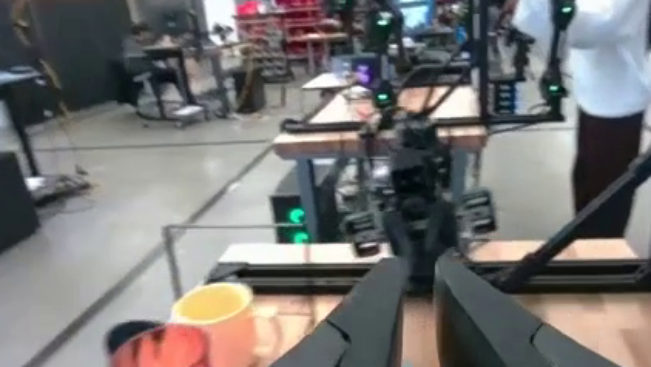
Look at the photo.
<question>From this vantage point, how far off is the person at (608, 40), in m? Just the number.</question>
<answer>1.72</answer>
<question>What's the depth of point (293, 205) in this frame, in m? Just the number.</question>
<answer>2.33</answer>
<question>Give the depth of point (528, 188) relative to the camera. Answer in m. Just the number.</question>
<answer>3.32</answer>
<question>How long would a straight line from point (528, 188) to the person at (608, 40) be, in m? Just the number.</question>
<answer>1.74</answer>
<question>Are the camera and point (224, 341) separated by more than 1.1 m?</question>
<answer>No.</answer>
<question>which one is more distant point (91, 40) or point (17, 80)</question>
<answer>point (91, 40)</answer>
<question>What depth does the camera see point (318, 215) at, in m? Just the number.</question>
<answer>2.02</answer>
